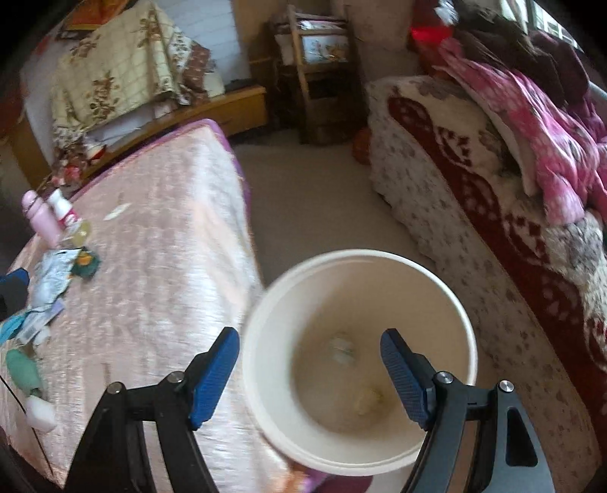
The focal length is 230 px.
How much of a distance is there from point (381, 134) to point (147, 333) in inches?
31.84

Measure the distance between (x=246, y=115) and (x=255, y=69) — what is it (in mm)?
449

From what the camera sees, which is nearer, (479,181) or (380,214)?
(479,181)

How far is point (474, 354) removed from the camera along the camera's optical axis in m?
0.196

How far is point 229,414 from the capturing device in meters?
0.132

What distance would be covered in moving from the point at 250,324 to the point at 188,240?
11.5cm

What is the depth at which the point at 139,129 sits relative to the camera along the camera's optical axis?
43.10 inches

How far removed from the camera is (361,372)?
369mm

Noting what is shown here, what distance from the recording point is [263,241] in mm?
875

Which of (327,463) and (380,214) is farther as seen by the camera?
(380,214)

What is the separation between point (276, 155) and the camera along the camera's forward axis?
4.163 ft

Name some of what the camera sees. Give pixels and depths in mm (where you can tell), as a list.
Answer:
- cream bin (266, 341): 271 mm
- pink blanket (550, 152)
- wrappers (53, 281)
- sofa (474, 212): 366 mm

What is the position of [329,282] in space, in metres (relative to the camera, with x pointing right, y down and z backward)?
(0.030, 0.021, -0.316)

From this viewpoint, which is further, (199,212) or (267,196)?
(267,196)

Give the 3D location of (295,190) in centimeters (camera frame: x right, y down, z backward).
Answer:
(-5.5, -35.0, -102.9)

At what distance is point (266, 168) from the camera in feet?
3.899

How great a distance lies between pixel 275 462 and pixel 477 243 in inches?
20.40

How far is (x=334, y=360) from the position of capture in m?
0.387
